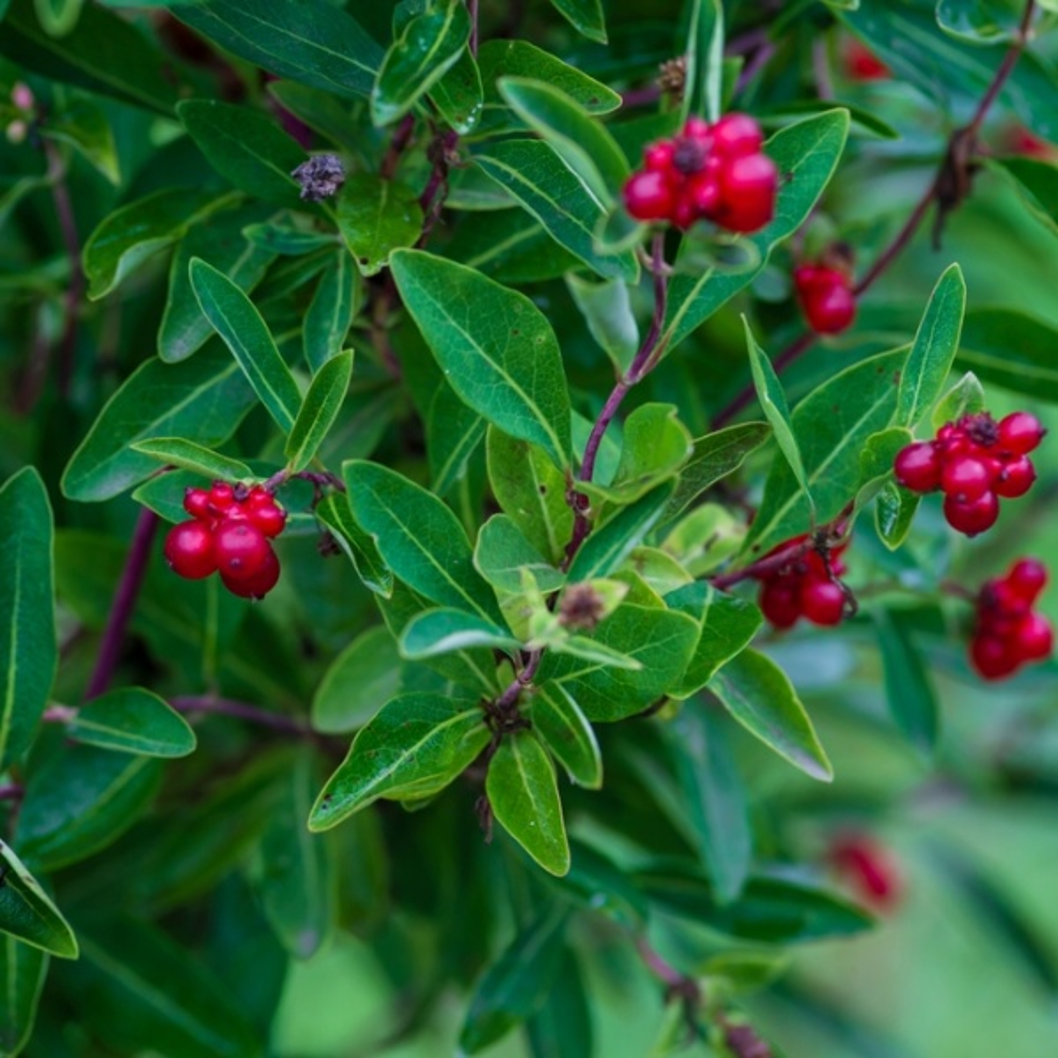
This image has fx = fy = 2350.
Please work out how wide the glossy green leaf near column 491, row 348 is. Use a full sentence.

Width-wise, the glossy green leaf near column 491, row 348 comes in at 1.8 cm.

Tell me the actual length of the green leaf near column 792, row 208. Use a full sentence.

The length of the green leaf near column 792, row 208 is about 4.8 cm.

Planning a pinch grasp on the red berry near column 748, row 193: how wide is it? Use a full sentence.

The width across the red berry near column 748, row 193 works out to 0.8 cm.

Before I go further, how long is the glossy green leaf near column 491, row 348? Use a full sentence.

In real life, the glossy green leaf near column 491, row 348 is about 4.0 cm long.

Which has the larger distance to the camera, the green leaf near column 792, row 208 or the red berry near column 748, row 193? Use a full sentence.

Comparing the red berry near column 748, row 193 and the green leaf near column 792, row 208, the more distant object is the green leaf.

